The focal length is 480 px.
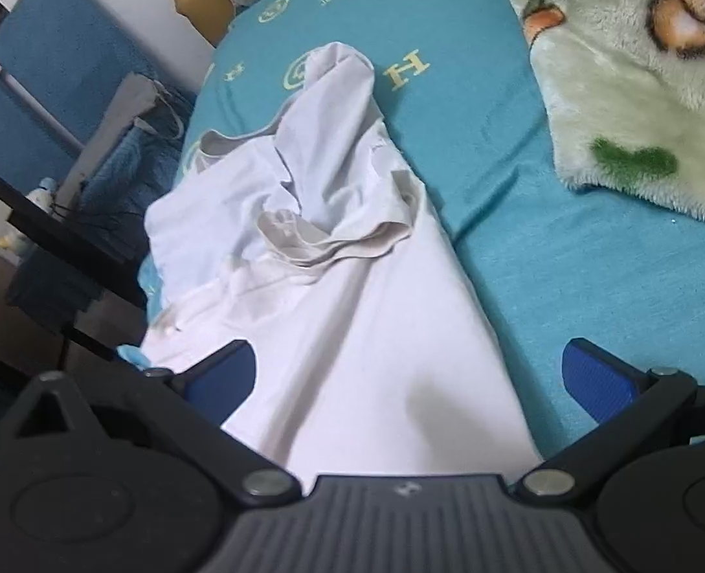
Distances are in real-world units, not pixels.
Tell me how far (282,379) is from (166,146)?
92.5 cm

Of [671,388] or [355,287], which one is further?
[355,287]

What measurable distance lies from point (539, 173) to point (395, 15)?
0.346 metres

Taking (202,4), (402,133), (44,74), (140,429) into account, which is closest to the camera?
(140,429)

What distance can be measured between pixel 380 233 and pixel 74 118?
1.358 metres

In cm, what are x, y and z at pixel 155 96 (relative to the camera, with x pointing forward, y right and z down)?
(102.6, -48.7, -43.8)

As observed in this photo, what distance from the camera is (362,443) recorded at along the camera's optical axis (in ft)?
0.757

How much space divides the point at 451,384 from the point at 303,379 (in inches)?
3.55

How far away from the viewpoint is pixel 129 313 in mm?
1511

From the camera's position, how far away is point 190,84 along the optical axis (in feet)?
4.231

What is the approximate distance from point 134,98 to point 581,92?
1.132 metres

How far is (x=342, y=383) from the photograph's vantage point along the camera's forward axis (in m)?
0.254

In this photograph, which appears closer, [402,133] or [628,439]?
[628,439]

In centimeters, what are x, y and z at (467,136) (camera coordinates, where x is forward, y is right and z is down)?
(31.8, 8.0, -10.4)

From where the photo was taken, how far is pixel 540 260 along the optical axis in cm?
23.9

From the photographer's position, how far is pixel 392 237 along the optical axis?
27.6cm

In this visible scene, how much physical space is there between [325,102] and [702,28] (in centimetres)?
28.5

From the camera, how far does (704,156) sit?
0.184m

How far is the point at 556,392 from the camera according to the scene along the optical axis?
203mm

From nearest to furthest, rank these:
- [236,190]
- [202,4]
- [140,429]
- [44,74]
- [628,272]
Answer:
[140,429] → [628,272] → [236,190] → [202,4] → [44,74]

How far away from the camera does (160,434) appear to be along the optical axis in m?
0.075

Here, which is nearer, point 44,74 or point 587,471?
point 587,471

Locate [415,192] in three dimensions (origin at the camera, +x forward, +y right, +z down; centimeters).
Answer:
(28.3, 3.8, -5.6)
